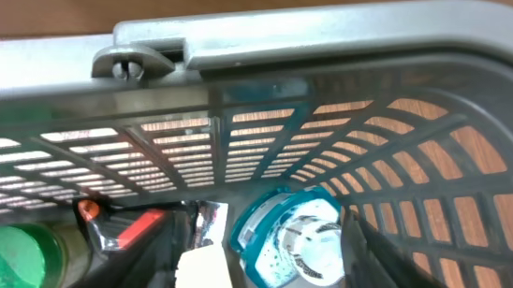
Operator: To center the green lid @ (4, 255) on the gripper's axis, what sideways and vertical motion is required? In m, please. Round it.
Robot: 0.18 to the left / 0.10 down
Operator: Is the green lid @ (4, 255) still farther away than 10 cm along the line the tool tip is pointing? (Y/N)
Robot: N.
